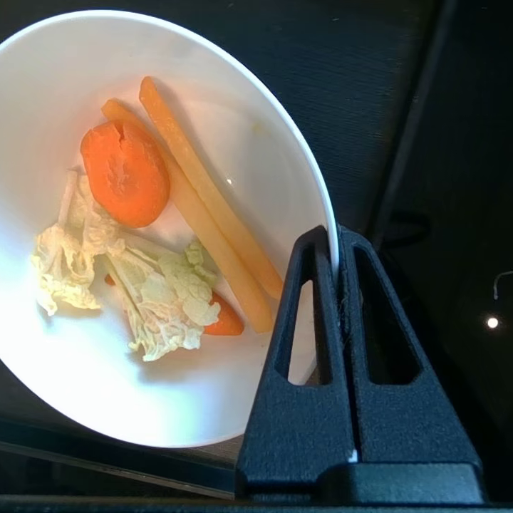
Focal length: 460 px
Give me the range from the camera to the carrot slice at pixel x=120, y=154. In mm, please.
154 mm
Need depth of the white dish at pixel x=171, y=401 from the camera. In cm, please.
15.9 cm
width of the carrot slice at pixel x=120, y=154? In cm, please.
2.7 cm
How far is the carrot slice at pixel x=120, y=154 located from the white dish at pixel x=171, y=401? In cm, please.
8.6 cm
